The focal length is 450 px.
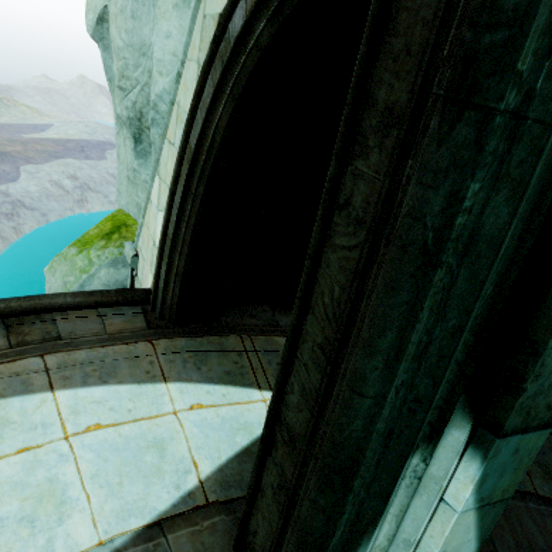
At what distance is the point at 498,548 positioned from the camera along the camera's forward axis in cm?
339

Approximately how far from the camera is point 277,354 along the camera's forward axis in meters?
5.05

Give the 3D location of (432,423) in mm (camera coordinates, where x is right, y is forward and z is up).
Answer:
(588, 1691, -553)

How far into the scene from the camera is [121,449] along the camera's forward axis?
11.7 feet

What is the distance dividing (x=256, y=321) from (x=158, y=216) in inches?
66.5

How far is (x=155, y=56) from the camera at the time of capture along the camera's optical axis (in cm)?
461

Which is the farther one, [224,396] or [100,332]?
[100,332]

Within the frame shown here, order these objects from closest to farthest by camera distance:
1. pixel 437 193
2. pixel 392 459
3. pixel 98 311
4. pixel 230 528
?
pixel 437 193 < pixel 392 459 < pixel 230 528 < pixel 98 311

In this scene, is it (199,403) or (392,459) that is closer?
(392,459)

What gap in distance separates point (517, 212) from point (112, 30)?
652 cm

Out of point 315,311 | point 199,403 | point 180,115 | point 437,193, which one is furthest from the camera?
point 180,115

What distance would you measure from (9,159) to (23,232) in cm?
1080

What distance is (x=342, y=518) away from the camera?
1.92m

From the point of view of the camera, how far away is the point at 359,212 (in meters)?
1.82

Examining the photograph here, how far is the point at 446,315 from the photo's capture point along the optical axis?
150cm

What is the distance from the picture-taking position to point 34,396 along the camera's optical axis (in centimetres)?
386

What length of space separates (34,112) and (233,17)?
75.8m

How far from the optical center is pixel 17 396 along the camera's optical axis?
3829 mm

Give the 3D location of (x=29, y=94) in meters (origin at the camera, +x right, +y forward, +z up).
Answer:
(-42.02, 79.03, 31.11)

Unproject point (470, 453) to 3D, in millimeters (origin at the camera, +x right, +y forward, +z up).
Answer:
(748, 1724, -679)

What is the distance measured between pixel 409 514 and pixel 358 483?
0.35 meters

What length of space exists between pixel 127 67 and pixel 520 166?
604 centimetres

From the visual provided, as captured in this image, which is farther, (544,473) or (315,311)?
(544,473)
